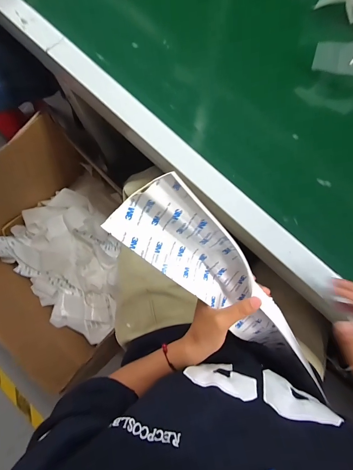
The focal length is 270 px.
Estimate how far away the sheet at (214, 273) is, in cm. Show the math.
Edges: (173, 171), (324, 403)
Actual span ≈ 32.2 cm
Span in the image = √((324 − 173)² + (403 − 171)²) = 277 px
Distance from the camera = focal length × actual span / span in the image = 270 × 32.2 / 277 = 31.4 cm
